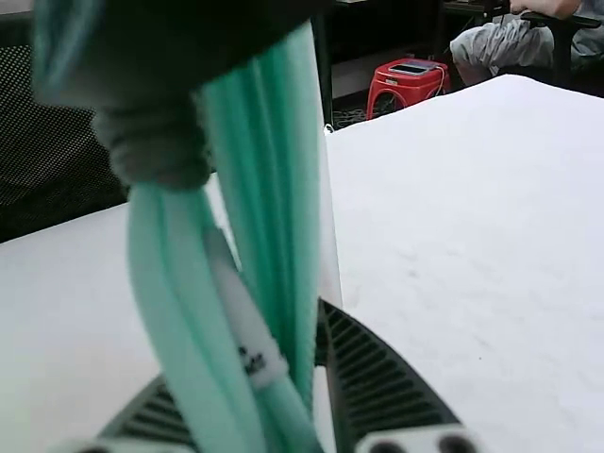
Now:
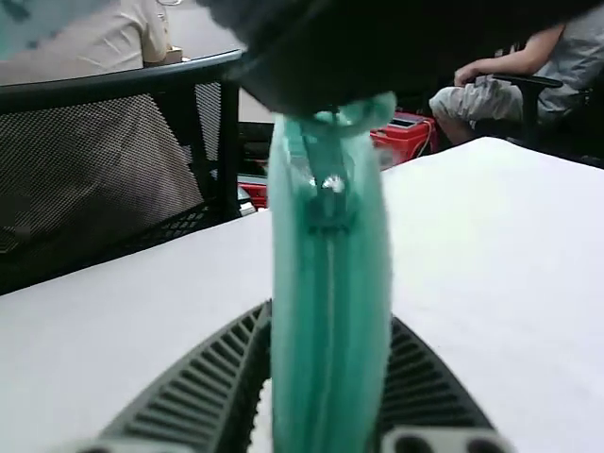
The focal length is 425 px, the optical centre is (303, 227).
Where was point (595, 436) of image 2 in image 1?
out of view
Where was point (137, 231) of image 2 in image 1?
hidden
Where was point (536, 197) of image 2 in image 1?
[566, 134]
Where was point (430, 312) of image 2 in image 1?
[450, 255]
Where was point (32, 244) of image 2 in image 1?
[32, 193]
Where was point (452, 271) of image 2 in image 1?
[474, 212]
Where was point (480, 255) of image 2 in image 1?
[505, 195]
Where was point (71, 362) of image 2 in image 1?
[70, 309]
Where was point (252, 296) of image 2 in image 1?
hidden
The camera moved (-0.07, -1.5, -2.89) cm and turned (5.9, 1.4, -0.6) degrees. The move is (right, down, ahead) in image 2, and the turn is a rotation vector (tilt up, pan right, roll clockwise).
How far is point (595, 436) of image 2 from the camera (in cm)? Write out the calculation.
Same point in image 1: out of view, so can't triangulate
Depth by eye ≈ 26.6 cm
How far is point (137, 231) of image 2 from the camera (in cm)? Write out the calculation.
Same point in image 1: hidden, so can't triangulate
Depth by eye ≈ 65.5 cm
